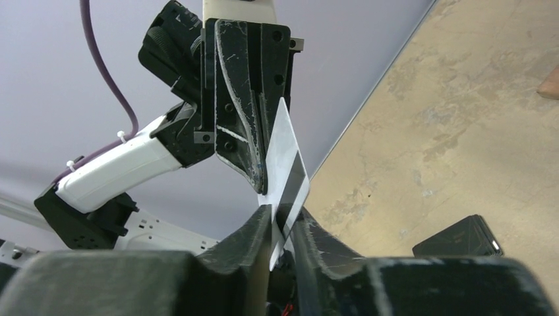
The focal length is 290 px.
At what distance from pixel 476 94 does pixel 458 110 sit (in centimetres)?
3.3

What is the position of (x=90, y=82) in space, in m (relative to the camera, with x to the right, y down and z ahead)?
(-0.427, -0.174, 0.622)

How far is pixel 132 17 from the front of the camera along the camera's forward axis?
0.598 meters

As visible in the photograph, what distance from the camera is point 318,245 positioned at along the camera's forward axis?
87 millimetres

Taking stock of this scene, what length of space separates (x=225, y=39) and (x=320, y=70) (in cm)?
56.9

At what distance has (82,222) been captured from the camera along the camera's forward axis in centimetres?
38.4

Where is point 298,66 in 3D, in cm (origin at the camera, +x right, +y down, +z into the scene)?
(3.5, -23.9, 71.4)

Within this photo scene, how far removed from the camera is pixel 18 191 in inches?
26.70

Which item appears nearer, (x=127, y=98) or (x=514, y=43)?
(x=514, y=43)

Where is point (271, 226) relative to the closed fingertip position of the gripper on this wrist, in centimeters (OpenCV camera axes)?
(-0.4, 0.2, -2.2)

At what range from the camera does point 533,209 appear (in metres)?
0.298

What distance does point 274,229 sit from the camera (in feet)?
0.458

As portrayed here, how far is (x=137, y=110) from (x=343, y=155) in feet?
1.619

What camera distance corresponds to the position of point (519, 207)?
1.021 feet

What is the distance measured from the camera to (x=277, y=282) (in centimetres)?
55.0

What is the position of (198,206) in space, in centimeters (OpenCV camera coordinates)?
(-23.9, 12.3, 78.9)

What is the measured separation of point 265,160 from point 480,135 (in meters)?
0.362

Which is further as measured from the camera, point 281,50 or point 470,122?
point 470,122

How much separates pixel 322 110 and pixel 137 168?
52.5cm

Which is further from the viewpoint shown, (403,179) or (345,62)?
(345,62)

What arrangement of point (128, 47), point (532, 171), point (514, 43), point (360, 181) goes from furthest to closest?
point (128, 47)
point (360, 181)
point (514, 43)
point (532, 171)

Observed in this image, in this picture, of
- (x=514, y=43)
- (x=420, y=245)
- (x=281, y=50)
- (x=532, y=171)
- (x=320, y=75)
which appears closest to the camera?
(x=281, y=50)

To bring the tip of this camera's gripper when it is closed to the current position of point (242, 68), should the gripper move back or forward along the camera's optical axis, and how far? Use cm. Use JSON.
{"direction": "forward", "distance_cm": 4.8}

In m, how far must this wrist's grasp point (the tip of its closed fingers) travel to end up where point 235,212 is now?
0.697

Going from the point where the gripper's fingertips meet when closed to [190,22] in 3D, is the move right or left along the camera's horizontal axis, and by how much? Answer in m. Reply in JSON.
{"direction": "left", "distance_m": 0.087}

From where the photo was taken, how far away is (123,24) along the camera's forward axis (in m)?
0.600

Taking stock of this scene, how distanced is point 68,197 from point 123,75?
364 millimetres
